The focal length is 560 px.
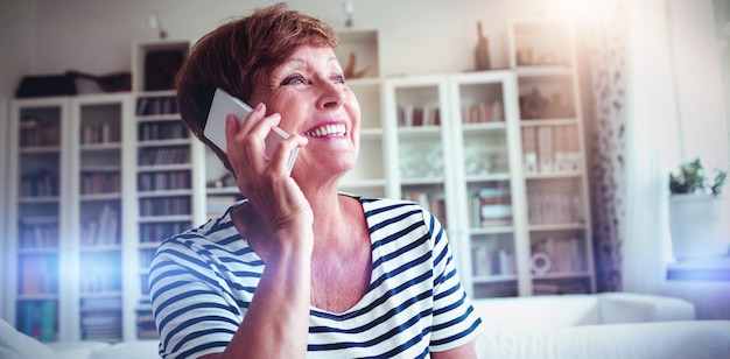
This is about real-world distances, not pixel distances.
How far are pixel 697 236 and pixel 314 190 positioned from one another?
166cm

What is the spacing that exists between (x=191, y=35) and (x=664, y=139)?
2.47m

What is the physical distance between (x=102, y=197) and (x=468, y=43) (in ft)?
7.19

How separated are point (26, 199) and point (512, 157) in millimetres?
2595

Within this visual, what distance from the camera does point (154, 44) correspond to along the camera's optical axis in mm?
3066

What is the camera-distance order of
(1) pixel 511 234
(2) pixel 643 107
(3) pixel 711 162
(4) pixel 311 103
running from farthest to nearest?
(1) pixel 511 234, (2) pixel 643 107, (3) pixel 711 162, (4) pixel 311 103

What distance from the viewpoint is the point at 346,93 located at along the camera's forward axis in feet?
2.33

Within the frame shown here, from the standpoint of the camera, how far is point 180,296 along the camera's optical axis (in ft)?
1.75

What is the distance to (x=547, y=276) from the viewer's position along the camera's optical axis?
287 centimetres

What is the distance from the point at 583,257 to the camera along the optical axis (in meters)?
2.91

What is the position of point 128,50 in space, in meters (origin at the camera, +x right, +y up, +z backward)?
(-1.37, 0.75, -3.28)

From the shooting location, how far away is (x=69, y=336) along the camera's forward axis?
2.94 m

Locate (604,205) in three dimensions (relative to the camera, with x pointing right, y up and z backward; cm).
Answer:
(123, -14, -290)

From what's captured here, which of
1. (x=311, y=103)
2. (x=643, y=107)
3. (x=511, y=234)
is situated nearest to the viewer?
(x=311, y=103)

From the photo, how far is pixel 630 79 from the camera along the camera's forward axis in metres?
2.37

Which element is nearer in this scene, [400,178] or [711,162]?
[711,162]

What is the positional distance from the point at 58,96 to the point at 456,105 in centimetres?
217

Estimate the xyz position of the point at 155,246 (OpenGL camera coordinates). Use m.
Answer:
(-1.11, -0.35, -2.98)

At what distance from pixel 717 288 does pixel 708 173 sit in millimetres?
473

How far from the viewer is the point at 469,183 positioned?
2947 millimetres

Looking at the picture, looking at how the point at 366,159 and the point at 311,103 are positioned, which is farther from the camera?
the point at 366,159

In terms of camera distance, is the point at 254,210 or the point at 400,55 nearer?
the point at 254,210

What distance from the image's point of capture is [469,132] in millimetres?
2975
